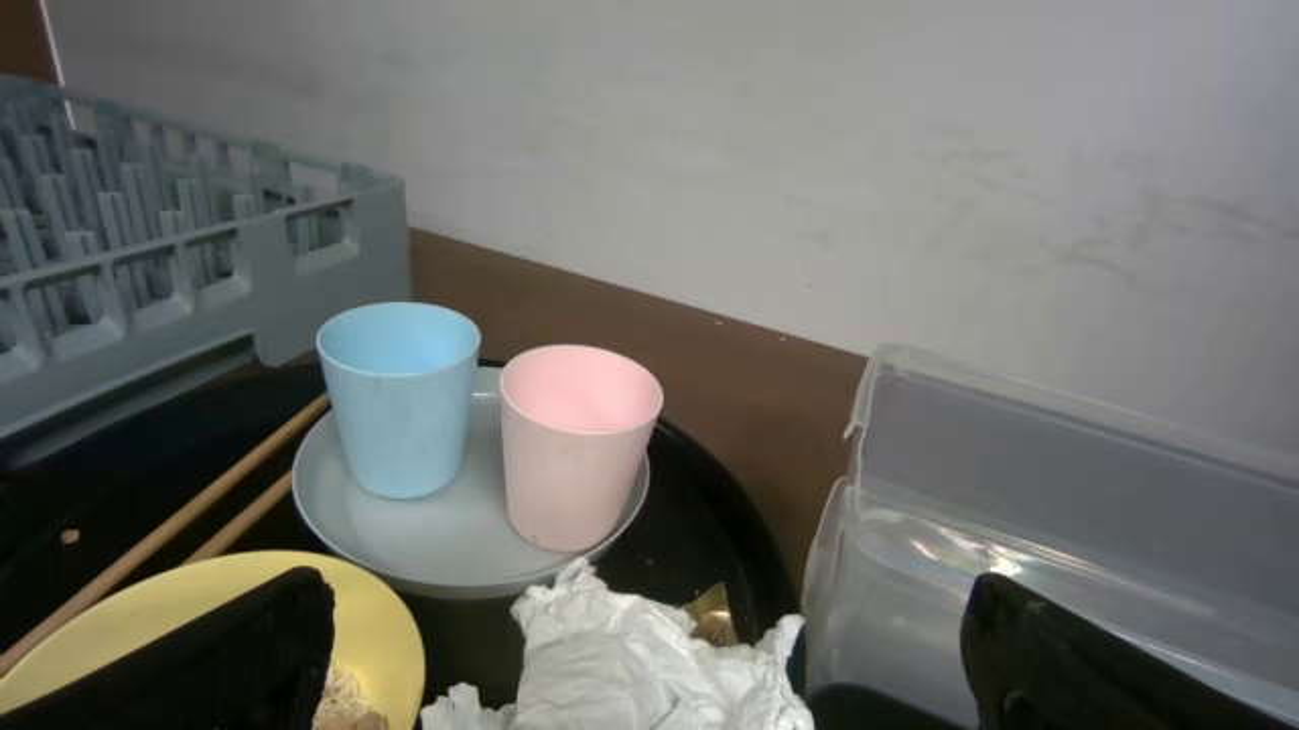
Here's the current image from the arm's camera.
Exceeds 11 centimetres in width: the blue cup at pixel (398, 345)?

nope

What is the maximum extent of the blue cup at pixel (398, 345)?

The actual length of the blue cup at pixel (398, 345) is close to 10 centimetres.

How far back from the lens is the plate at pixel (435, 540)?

The plate at pixel (435, 540) is at a depth of 33 centimetres.

